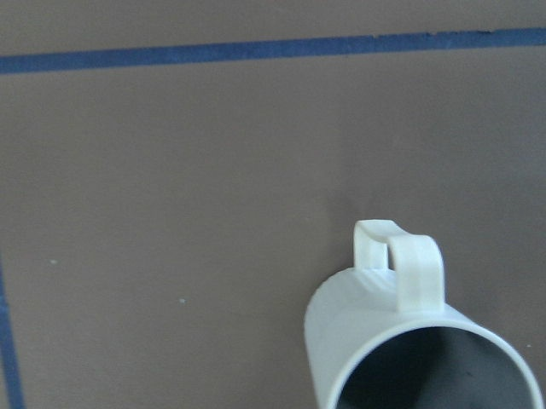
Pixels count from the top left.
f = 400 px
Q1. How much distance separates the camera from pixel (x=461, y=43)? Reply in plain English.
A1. 22.7 cm, roughly.

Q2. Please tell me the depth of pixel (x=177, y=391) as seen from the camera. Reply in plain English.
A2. About 24.3 cm.

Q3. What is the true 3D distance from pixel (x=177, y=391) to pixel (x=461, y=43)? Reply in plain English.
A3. My estimate is 26.6 cm.

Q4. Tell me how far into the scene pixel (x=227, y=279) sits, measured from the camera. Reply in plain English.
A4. That's 23.7 cm.

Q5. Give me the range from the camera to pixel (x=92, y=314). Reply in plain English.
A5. It's 23.8 cm away.

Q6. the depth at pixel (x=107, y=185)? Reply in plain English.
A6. That's 23.1 cm.

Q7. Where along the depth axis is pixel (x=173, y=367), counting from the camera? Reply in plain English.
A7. About 24.1 cm.

